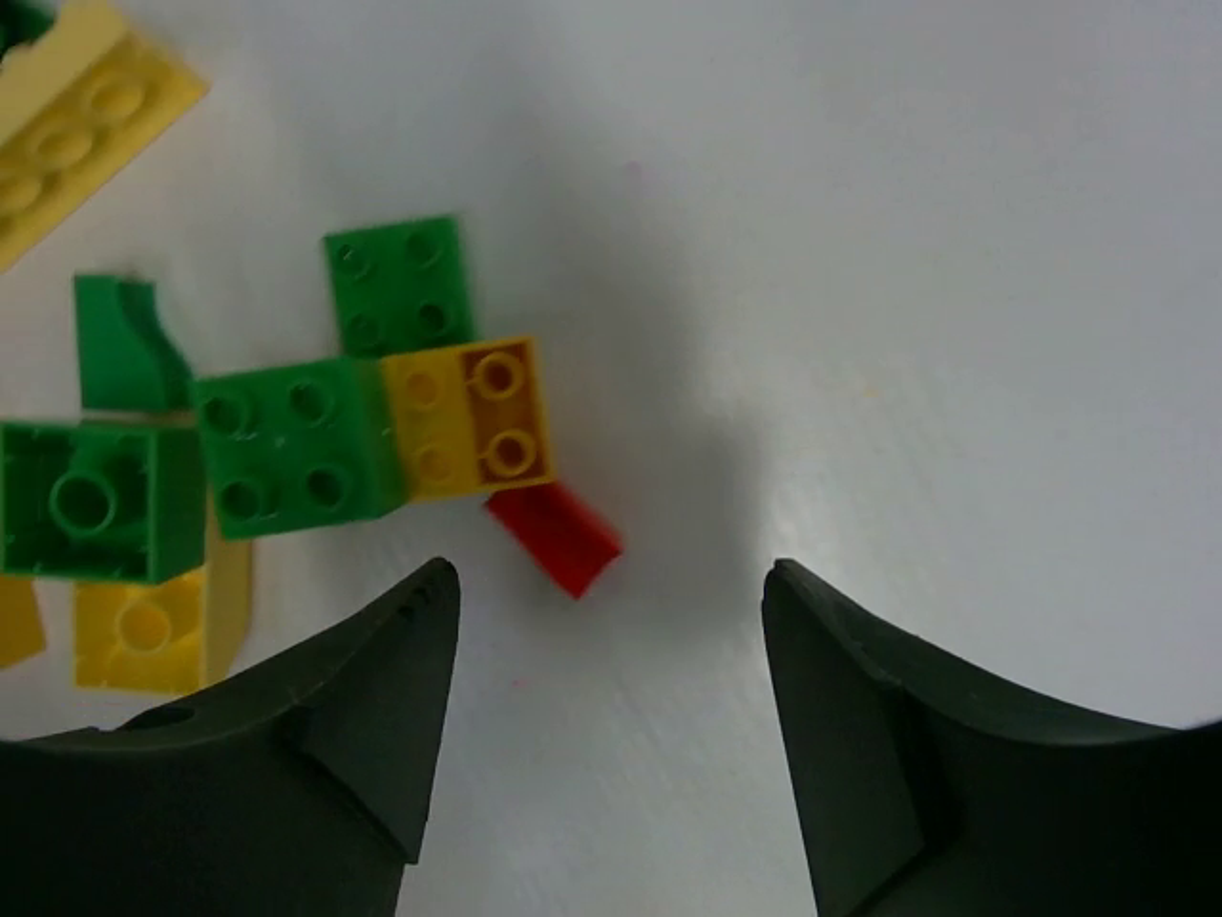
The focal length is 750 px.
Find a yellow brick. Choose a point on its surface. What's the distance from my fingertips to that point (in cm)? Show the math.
Where the fingertips would meet: pixel (610, 581), depth ≈ 14.9 cm
Yellow brick: pixel (468, 419), depth ≈ 15.7 cm
Forward = object depth - fingertip depth = 15.7 - 14.9 = 0.8 cm
Right of the fingertips ≈ -3.0 cm
Down from the fingertips ≈ -3.3 cm
Total distance = √(forward² + right² + down²) = √(0.8² + (-3.0)² + (-3.3)²) = 4.5 cm
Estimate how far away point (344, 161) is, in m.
0.180
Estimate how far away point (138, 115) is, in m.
0.171
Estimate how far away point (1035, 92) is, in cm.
17.8
